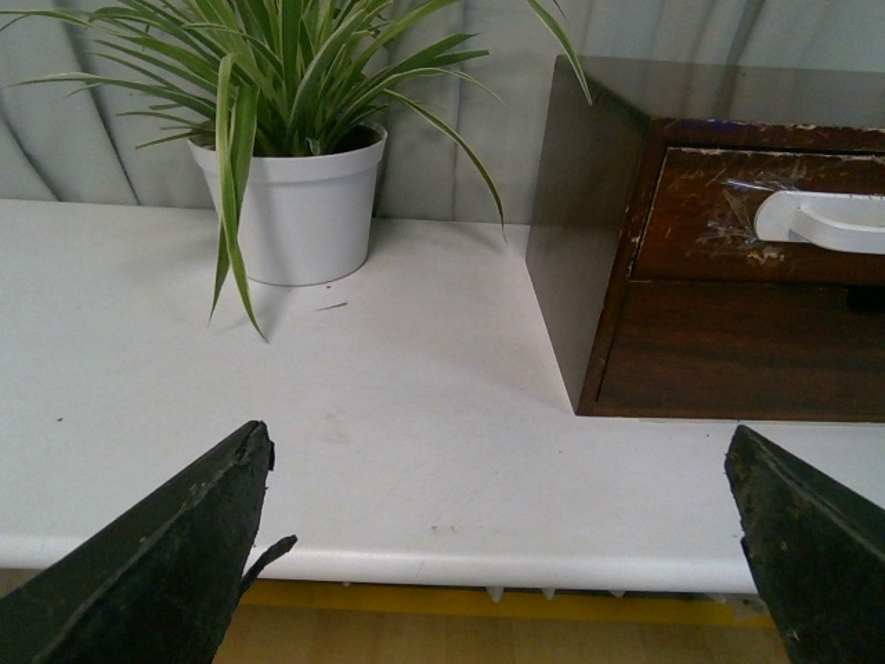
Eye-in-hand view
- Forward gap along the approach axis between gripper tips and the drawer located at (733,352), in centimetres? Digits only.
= 24.0
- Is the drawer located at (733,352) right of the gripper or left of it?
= right
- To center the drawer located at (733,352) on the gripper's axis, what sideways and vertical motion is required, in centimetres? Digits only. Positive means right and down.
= [18.8, 12.7]
